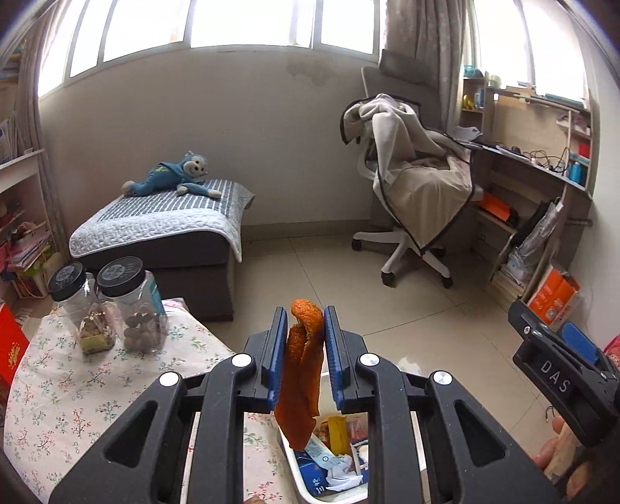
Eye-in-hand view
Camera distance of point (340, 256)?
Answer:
~47.5 in
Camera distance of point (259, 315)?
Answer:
~32.4 in
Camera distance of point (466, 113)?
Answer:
~44.6 in
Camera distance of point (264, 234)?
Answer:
~51.3 in
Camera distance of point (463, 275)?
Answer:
~43.9 in
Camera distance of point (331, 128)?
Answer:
~43.7 in
